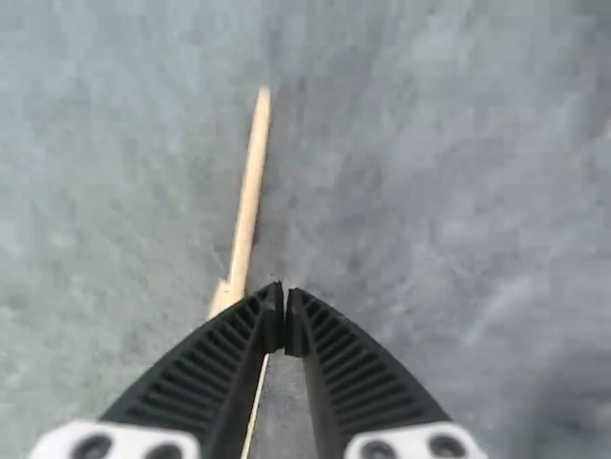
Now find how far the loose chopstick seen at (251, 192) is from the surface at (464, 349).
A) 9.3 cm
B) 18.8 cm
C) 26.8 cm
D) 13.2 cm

A

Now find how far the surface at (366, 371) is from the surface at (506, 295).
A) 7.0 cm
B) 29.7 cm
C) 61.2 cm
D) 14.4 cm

A

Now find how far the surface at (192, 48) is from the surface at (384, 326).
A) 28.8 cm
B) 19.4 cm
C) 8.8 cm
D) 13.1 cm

D

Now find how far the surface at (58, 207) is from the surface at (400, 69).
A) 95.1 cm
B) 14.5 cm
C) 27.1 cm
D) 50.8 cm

B

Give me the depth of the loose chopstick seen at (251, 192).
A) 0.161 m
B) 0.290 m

A

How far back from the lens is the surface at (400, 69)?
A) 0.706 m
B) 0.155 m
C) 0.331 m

B

